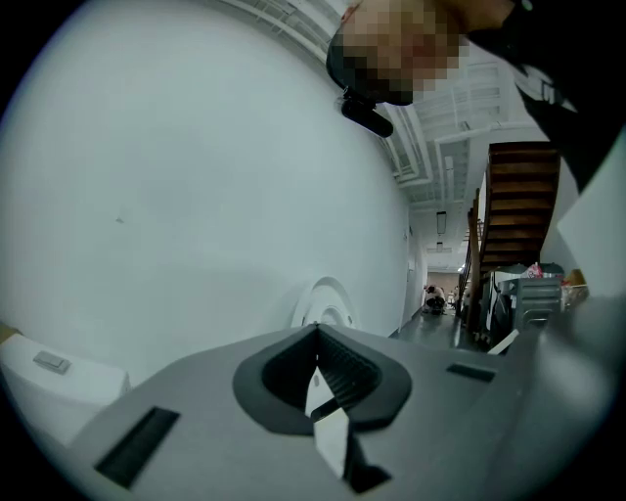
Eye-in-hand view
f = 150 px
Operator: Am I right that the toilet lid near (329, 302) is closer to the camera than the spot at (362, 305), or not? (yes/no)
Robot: yes
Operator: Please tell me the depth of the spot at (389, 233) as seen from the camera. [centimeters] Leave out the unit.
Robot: 152.2
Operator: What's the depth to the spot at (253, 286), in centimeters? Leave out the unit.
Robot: 47.4
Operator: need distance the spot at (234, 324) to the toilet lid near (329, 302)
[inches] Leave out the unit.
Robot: 14.3
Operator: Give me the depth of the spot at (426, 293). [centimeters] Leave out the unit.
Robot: 418.7
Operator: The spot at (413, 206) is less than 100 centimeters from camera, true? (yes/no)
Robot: no
